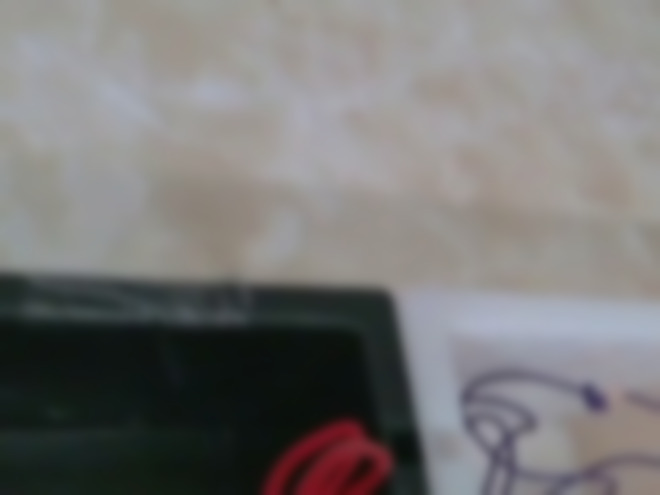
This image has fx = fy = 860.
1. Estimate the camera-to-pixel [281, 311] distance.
Roughly 17.1 cm
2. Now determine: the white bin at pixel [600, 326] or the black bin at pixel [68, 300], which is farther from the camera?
The white bin
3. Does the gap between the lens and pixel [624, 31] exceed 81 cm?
No
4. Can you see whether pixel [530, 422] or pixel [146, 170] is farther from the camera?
Pixel [146, 170]
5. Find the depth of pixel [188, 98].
Roughly 28.4 cm
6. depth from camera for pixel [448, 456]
Roughly 17.4 cm
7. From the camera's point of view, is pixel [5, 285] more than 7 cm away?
Yes
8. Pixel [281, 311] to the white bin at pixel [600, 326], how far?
Roughly 8.4 cm
